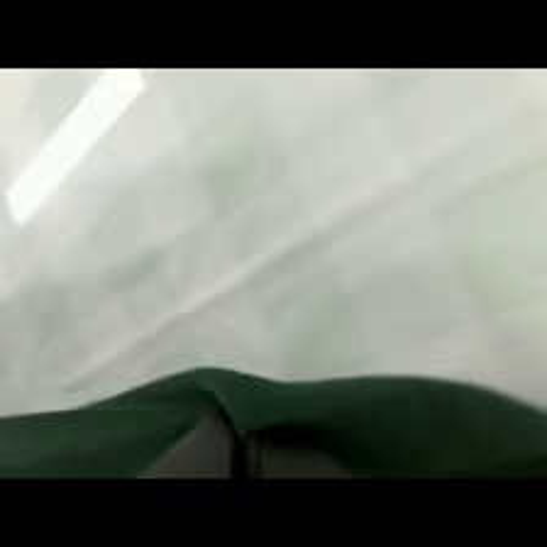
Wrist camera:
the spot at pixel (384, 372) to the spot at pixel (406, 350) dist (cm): 1.2
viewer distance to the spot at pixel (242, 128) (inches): 8.7
